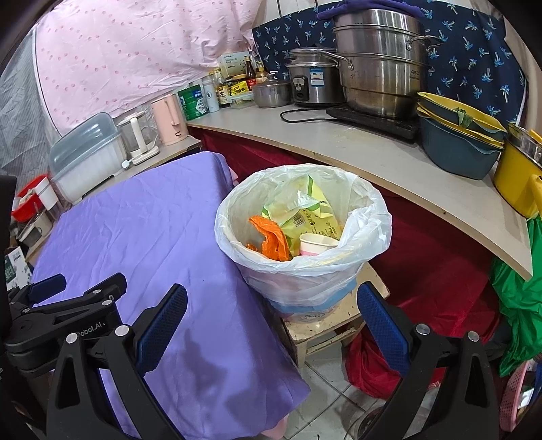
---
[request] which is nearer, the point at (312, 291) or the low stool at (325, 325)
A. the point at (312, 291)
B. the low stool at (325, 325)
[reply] A.
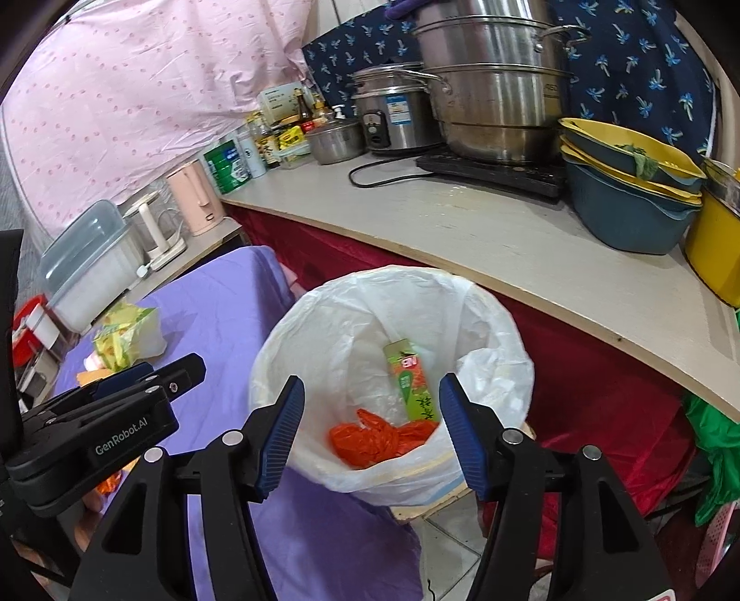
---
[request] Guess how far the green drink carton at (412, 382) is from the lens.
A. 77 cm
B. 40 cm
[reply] B.
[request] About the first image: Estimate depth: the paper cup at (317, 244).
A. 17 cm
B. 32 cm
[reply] B.
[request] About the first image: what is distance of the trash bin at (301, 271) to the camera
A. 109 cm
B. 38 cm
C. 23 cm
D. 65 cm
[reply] C.
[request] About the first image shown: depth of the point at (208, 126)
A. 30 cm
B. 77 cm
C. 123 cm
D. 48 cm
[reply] B.
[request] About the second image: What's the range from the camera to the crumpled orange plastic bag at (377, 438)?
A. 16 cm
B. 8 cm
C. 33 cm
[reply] C.
